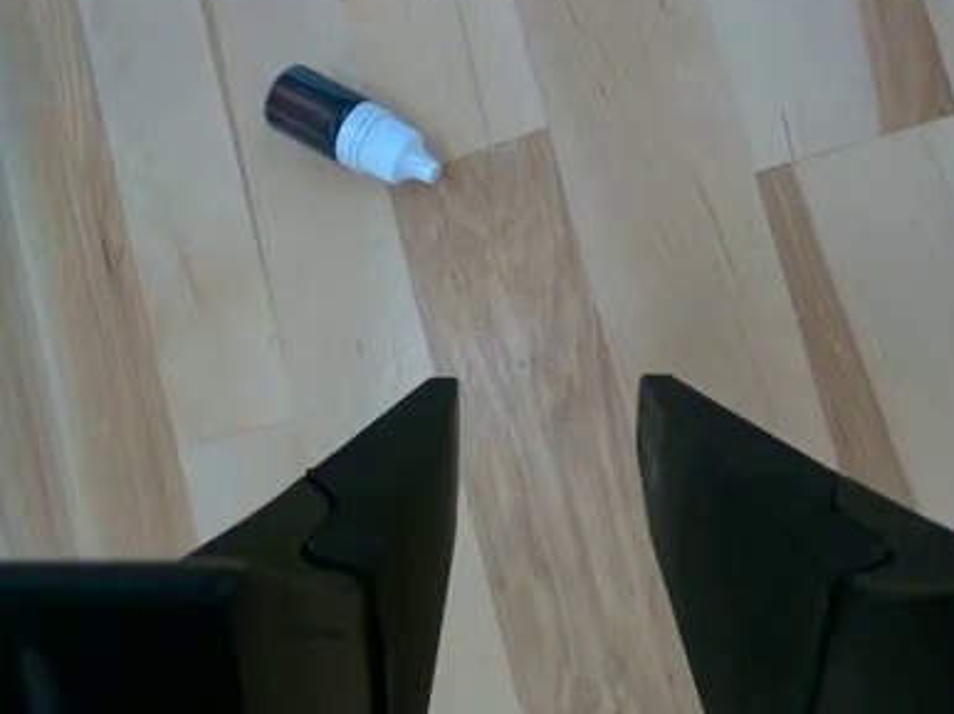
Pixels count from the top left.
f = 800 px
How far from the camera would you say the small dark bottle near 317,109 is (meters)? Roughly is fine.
roughly 0.20 m
